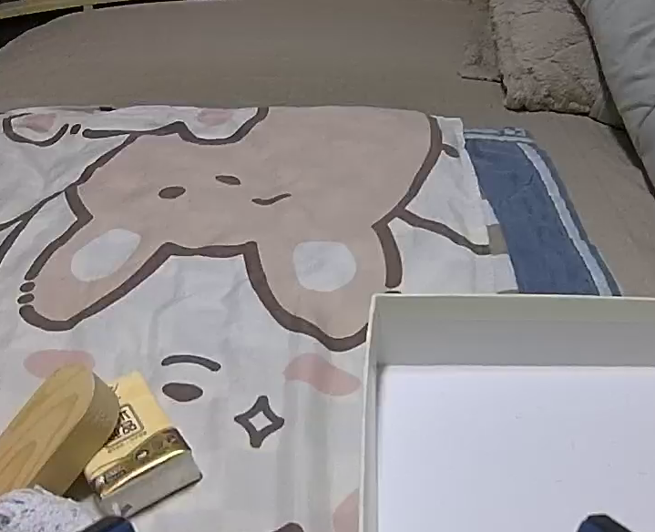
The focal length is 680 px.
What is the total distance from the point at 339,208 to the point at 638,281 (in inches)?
9.63

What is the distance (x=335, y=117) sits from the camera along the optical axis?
26.22 inches

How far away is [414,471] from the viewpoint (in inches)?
12.89

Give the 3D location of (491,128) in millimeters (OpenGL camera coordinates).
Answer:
(181, 157, -738)

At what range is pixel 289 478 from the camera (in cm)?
32.9

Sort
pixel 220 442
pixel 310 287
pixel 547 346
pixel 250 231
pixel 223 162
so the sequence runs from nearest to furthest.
pixel 220 442
pixel 547 346
pixel 310 287
pixel 250 231
pixel 223 162

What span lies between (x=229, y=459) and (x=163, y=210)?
26.4 centimetres

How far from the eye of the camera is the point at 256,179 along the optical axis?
0.58 metres

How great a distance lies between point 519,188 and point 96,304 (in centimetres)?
35.6

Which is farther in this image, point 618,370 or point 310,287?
point 310,287

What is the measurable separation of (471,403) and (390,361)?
0.05m

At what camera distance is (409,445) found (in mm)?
341

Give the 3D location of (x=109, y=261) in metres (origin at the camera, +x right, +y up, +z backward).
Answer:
(-0.161, 0.006, -0.487)

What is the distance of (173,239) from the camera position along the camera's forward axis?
511mm

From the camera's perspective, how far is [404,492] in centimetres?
31.6

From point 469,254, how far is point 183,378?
0.713 feet

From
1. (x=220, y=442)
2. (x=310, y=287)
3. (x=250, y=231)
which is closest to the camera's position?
(x=220, y=442)

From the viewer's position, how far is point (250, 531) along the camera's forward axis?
302mm

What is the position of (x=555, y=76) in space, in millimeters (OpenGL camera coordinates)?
(270, 235, -770)

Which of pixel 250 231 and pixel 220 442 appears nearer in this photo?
pixel 220 442

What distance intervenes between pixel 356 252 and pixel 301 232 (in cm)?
4.9

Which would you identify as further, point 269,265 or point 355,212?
point 355,212

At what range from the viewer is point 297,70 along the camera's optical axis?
844 millimetres
